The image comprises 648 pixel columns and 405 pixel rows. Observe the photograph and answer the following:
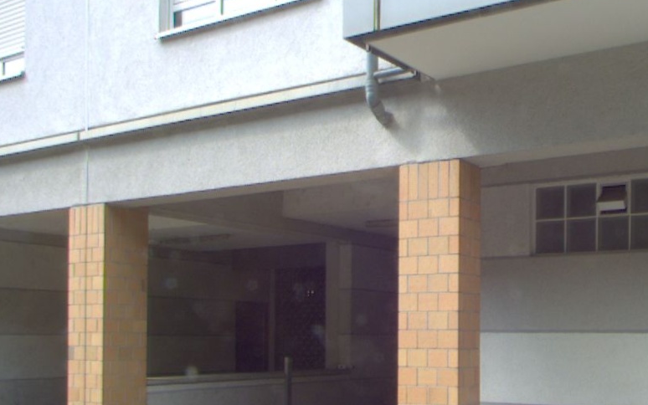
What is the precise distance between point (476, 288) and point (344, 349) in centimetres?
634

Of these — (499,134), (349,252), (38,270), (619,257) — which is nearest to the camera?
(499,134)

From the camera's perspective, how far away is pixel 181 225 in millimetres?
13207

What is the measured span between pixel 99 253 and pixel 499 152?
4.97m

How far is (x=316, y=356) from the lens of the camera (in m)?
18.9

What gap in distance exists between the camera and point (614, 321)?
7.05 metres

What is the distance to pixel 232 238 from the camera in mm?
14598

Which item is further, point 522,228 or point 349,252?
point 349,252

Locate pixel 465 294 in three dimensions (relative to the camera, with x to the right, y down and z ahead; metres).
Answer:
(1.17, 0.73, 6.69)

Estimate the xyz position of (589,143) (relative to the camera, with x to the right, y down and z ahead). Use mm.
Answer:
(2000, -441, 6081)

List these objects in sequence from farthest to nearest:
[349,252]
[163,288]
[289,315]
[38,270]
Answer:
[289,315], [163,288], [38,270], [349,252]

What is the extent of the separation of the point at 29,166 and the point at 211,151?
3038 mm

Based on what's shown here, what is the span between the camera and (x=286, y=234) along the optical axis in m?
12.6

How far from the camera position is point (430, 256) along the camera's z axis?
22.4 ft

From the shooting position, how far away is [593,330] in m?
7.16

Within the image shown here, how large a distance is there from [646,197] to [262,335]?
12112 mm

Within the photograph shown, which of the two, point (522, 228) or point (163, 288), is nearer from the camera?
point (522, 228)

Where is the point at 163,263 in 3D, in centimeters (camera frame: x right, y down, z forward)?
(-294, 113, 1595)

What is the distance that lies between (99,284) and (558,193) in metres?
5.11

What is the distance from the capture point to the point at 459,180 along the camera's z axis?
6752 mm

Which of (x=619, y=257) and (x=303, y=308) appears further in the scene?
(x=303, y=308)

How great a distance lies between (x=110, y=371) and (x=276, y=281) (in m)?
7.39

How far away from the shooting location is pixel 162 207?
10.3m
